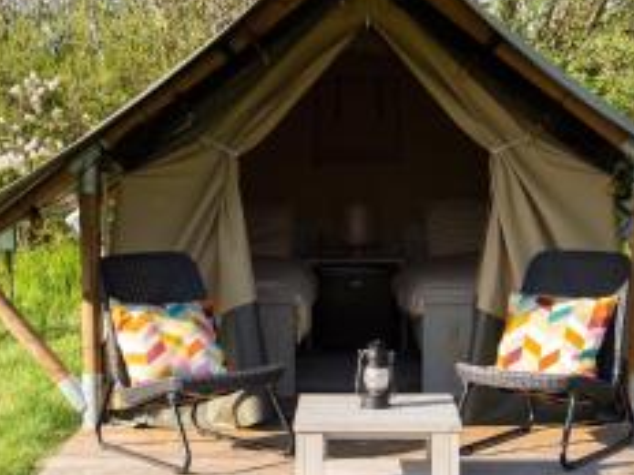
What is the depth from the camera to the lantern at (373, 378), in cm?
443.4
